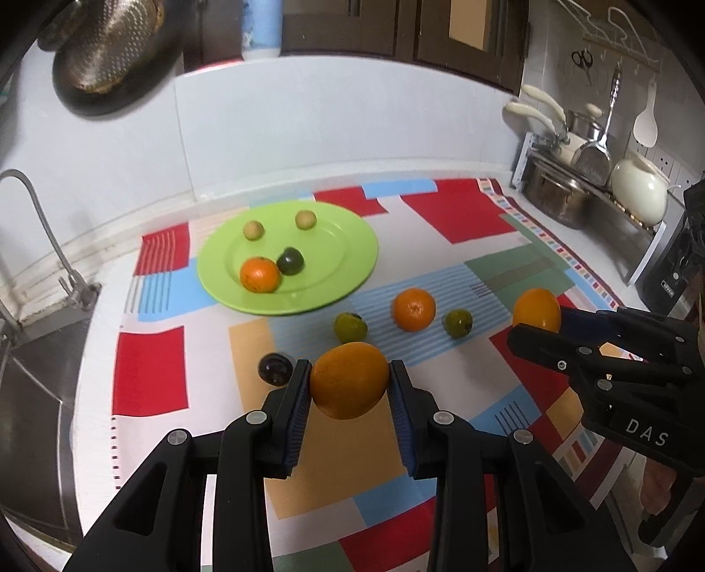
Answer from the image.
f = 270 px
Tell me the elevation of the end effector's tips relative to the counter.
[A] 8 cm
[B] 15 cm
[A] 8 cm
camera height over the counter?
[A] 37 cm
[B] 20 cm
[B] 20 cm
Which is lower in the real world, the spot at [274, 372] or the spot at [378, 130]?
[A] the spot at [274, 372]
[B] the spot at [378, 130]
[A] the spot at [274, 372]
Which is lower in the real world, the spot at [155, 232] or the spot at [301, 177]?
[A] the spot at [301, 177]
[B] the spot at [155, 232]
[B] the spot at [155, 232]
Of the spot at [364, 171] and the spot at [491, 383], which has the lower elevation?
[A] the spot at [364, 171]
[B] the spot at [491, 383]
[B] the spot at [491, 383]
